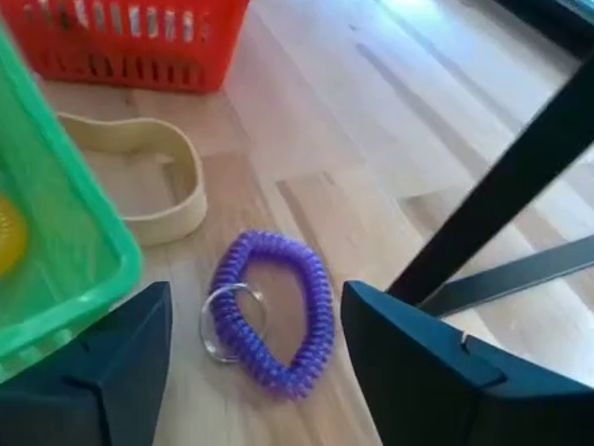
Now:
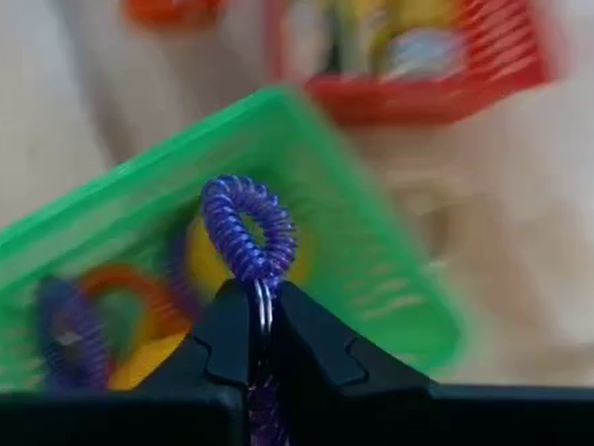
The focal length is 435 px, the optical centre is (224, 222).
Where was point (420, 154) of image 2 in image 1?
[175, 116]
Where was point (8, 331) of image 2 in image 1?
out of view
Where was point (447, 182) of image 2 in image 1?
[196, 140]
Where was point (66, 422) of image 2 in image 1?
on the gripper
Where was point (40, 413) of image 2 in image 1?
on the gripper
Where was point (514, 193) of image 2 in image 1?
[269, 157]
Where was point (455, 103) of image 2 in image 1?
[185, 42]
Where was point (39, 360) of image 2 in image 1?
out of view
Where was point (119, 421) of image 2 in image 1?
on the gripper
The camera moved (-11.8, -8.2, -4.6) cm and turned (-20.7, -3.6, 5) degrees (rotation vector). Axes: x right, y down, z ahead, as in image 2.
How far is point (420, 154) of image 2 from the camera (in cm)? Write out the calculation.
Same point in image 1: (175, 116)
Lens distortion: small
Corrected for the turn = (175, 116) rotated by (20.7, 3.6, -5) degrees = (178, -69)
Parallax in x = 178 - 420 = -242 px
Pixels from centre = 178 - 224 = -46 px
Depth = (focal length * move right - pixels from centre * move ahead) / parallax = (435 * (-11.8) - (-46) * (-4.6)) / (-242) = (-5133 - 211.6) / (-242) = -5344.6 / (-242) = 22.1 cm
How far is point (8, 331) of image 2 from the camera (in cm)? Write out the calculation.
Same point in image 1: out of view, so can't triangulate
Depth by eye ~ 17.3 cm
